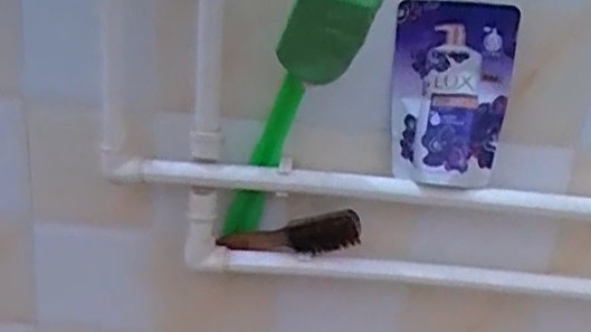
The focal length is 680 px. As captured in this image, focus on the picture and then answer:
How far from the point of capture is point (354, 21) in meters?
0.59

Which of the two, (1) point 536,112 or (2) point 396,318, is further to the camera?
(2) point 396,318

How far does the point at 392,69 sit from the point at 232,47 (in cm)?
16.3

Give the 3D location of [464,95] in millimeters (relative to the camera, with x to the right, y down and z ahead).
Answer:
(170, -71, 697)

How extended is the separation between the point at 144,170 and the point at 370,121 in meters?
0.24

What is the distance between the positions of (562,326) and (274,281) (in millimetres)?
320

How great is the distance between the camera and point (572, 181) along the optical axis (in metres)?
0.73

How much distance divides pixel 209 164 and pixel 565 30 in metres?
0.37

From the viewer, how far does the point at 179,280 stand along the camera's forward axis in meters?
0.74

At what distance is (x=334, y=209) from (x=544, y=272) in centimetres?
23.7

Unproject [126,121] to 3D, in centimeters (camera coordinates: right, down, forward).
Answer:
(-17.0, -4.5, 67.7)

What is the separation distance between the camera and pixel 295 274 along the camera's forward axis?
0.73 meters

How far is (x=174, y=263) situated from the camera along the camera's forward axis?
72.9 centimetres

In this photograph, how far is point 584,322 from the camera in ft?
2.50

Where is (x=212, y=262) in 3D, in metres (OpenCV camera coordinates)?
(-0.088, 0.103, 0.727)

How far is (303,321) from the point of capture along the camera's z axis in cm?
77.5

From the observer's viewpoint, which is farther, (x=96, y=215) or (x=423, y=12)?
(x=96, y=215)

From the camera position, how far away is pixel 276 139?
69.6 centimetres

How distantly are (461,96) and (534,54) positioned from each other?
0.257 ft

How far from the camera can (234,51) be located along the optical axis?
2.278 feet
